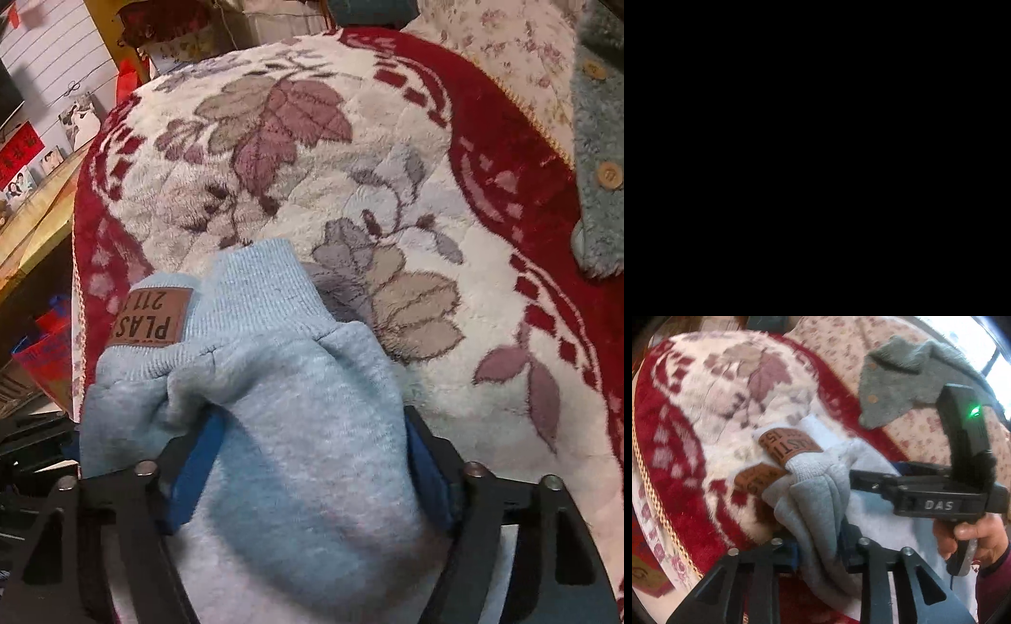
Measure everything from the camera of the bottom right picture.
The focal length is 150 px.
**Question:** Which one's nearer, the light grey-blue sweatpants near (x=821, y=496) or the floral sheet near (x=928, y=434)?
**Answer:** The light grey-blue sweatpants.

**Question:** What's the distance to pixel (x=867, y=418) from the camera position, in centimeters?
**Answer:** 36.4 cm.

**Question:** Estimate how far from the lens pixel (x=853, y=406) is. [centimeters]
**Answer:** 37.4 cm.

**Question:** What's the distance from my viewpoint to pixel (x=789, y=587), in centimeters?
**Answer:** 9.7 cm.

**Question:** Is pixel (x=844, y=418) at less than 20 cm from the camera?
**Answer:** No.

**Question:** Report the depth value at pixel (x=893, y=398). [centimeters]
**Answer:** 33.3 cm.

